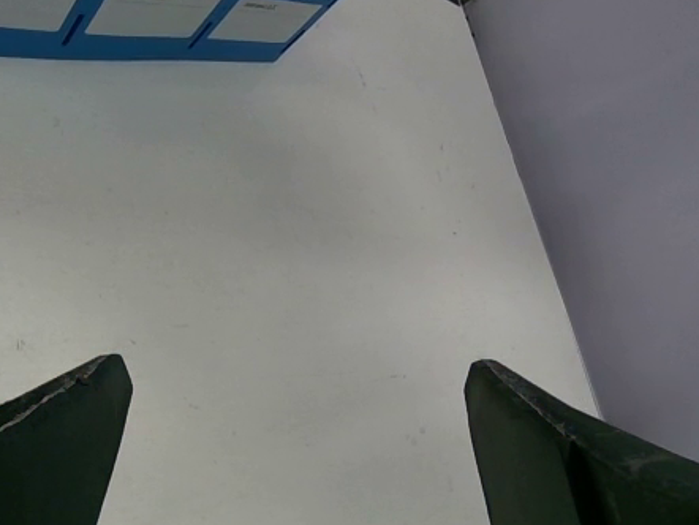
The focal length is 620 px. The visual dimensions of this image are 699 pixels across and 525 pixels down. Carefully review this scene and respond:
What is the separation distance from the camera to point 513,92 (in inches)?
36.55

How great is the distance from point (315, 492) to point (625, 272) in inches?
21.83

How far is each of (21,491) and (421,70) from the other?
0.725m

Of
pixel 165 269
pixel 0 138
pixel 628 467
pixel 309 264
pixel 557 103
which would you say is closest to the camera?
pixel 628 467

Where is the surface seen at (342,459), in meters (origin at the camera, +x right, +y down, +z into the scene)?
(-0.005, 0.147, 0.457)

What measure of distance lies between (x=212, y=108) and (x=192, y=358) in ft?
0.683

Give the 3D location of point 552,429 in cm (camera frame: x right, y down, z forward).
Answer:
(3.2, 2.6, 9.7)

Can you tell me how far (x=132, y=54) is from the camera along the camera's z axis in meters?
0.446

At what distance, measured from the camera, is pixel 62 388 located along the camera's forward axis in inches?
4.48

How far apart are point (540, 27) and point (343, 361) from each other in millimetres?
639

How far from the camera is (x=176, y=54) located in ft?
1.562

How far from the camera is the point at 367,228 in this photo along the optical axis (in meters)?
0.577

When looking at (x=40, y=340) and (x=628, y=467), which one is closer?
(x=628, y=467)

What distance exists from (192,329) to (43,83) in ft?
0.614

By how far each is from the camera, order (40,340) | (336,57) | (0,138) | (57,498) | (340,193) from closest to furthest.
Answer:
(57,498), (40,340), (0,138), (340,193), (336,57)

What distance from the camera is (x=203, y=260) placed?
1.431 feet

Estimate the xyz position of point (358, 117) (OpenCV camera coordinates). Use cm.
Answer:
(0.8, -14.3, 63.0)

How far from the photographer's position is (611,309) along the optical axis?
819mm

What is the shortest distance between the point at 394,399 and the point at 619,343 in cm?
42.5

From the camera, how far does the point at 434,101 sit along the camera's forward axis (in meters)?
0.747

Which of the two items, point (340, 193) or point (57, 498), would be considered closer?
point (57, 498)

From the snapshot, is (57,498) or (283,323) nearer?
(57,498)

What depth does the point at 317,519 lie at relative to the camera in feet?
1.385
